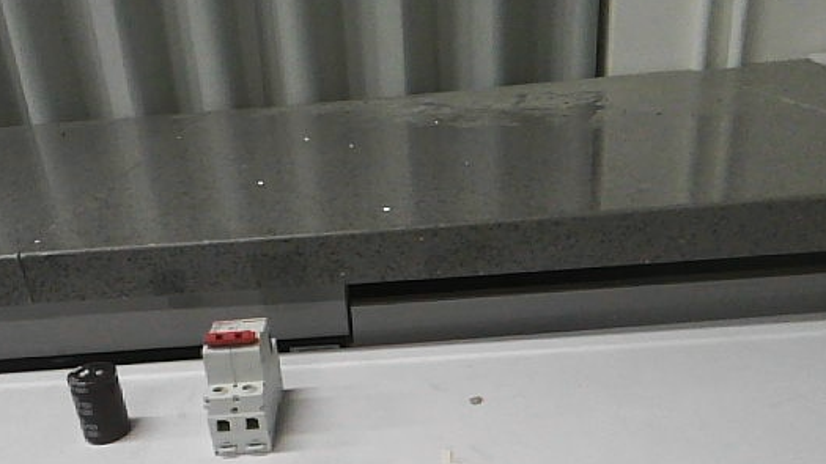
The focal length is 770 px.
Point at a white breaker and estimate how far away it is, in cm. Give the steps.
Pixel: (241, 351)
Edge pixels: (243, 320), (243, 453)
Span in the image = 453 − 320 = 133 px
True span ≈ 8.3 cm
Distance = focal length × true span ÷ span in the image = 770 × 8.3 ÷ 133 = 48.1 cm
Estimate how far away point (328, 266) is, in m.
0.551
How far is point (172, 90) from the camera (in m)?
1.102
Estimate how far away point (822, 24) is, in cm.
105.7
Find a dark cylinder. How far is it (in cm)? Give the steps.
Pixel: (98, 398)
Edge pixels: (88, 363), (108, 443)
Span in the image = √((108 − 88)² + (443 − 363)²) = 82 px
True span ≈ 5.3 cm
Distance = focal length × true span ÷ span in the image = 770 × 5.3 ÷ 82 = 49.8 cm
